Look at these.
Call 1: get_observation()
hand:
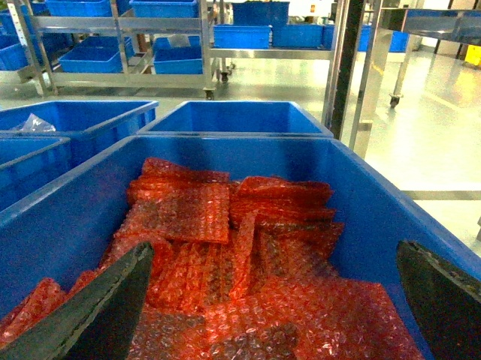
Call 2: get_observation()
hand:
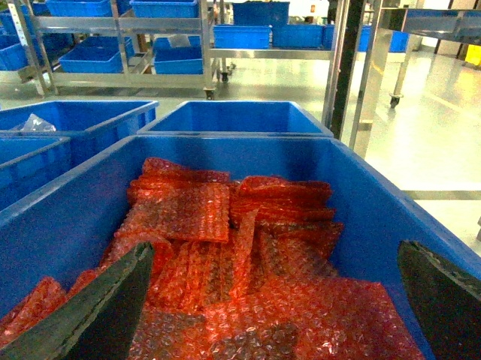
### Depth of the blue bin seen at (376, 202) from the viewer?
Roughly 31.6 cm.

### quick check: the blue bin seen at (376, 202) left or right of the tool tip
For the blue bin seen at (376, 202), it's right.

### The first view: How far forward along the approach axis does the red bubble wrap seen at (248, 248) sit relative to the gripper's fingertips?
Estimated 17.3 cm.

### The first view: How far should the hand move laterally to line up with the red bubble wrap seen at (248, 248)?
I'd say 0.9 cm to the left.

